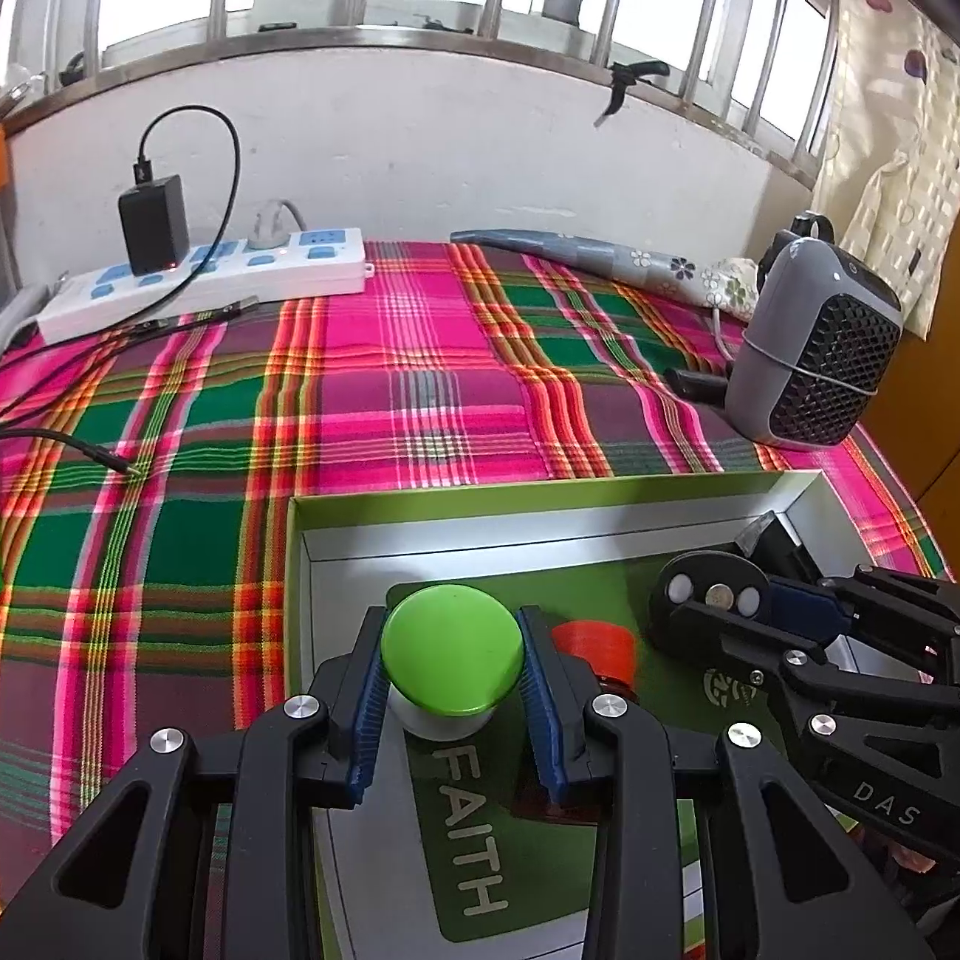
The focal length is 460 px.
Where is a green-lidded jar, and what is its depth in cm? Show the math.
Pixel: (450, 650)
Opposite edges: (380, 650), (522, 650)
Span in pixels = 522 - 380 = 142 px
Real span ≈ 3.3 cm
Depth = focal length · real span / span in pixels = 460 · 3.3 / 142 = 10.7 cm
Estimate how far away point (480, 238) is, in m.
0.357
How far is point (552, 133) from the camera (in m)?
0.376
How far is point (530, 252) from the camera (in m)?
0.355
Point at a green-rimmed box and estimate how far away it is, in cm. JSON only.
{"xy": [526, 492], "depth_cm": 14.1}
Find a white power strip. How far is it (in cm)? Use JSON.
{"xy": [208, 278], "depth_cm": 23.9}
